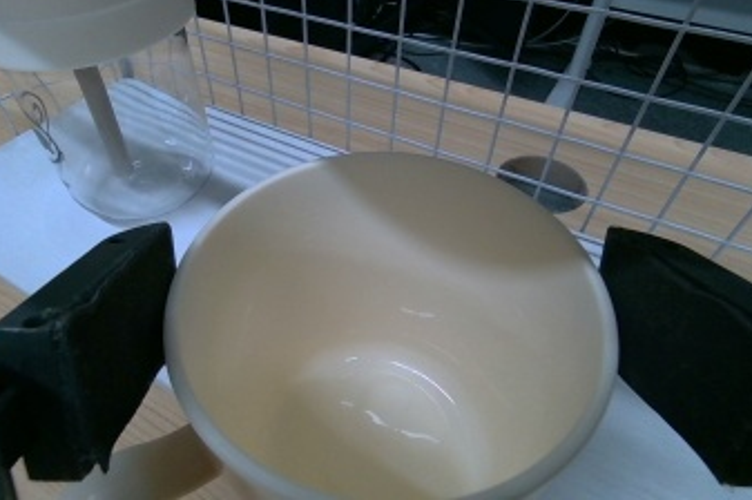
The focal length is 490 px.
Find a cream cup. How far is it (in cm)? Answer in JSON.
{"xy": [391, 327], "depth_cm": 13.9}
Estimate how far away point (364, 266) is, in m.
0.13
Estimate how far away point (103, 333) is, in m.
0.07
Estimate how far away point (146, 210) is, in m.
0.22
